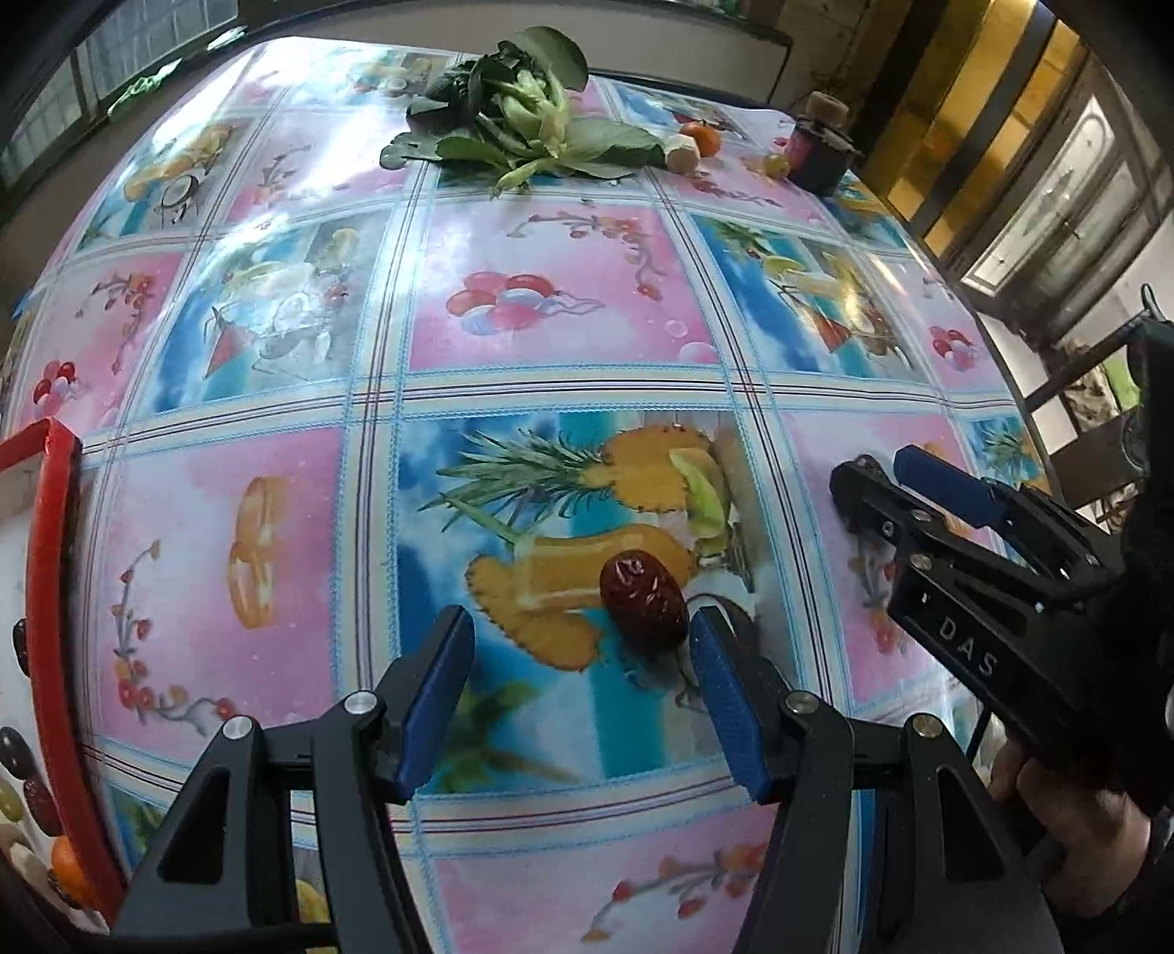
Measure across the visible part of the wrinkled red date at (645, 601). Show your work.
Actual size ~ 2.1 cm
Endpoints: (613, 621), (675, 584)
Size in the image = sqrt((675 - 613)**2 + (621 - 584)**2) = 72 px
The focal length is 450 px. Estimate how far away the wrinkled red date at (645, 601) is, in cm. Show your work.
Depth = focal length * actual size / size in the image = 450 * 2.1 / 72 = 13.1 cm
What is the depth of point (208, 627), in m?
0.111
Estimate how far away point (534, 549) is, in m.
0.141
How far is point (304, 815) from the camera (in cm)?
9.5
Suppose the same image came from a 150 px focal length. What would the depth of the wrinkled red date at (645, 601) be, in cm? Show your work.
Depth = focal length * actual size / size in the image = 150 * 2.1 / 72 = 4.4 cm
